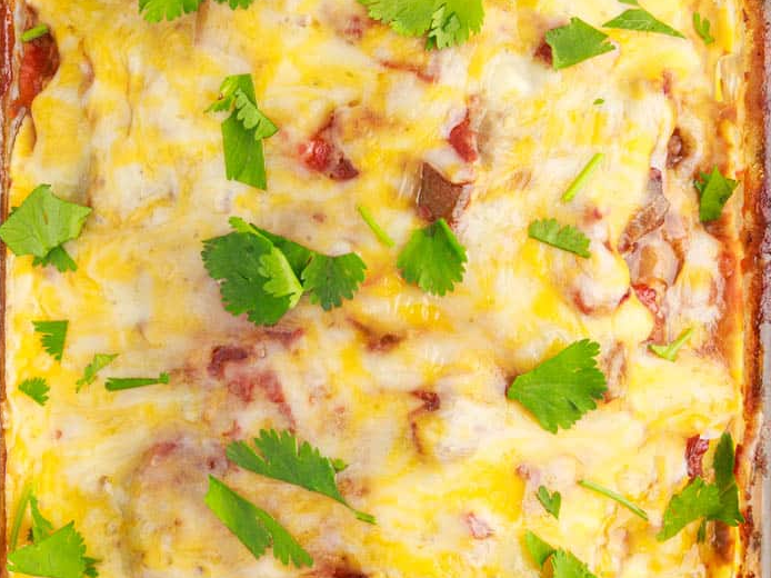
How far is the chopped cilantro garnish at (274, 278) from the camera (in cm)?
79.3
